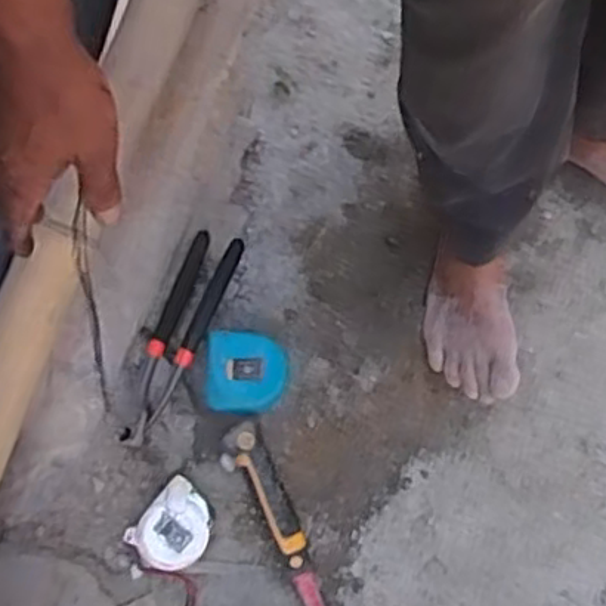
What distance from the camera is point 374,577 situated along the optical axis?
821mm

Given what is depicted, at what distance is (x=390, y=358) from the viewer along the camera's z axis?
2.804 ft

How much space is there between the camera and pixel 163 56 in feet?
2.746

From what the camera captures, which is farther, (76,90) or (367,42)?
(367,42)

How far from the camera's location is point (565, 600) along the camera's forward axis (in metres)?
0.807

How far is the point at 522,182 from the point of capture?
71.9 centimetres

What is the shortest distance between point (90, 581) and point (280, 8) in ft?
1.952

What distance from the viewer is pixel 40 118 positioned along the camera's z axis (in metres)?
0.493

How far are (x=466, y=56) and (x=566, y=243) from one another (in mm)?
432

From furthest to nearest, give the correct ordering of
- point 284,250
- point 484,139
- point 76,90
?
point 284,250, point 484,139, point 76,90

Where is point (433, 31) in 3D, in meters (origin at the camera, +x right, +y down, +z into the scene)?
(0.082, -0.168, 0.549)

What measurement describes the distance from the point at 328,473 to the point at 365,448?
1.69 inches

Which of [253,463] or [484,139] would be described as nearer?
[484,139]

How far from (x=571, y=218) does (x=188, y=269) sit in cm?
41.8

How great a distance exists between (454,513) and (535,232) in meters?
0.318

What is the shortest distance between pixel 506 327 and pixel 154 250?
1.135 ft

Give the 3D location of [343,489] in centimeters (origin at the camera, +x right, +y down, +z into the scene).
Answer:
(4.0, 18.1, 83.5)

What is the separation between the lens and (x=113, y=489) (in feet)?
2.650

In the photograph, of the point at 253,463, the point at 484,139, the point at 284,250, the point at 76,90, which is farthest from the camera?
the point at 284,250

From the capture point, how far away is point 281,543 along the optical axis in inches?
31.19

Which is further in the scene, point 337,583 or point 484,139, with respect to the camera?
point 337,583

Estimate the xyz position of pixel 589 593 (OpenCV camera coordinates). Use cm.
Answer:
(27.8, 28.3, 80.8)

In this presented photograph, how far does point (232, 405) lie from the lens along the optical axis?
814mm
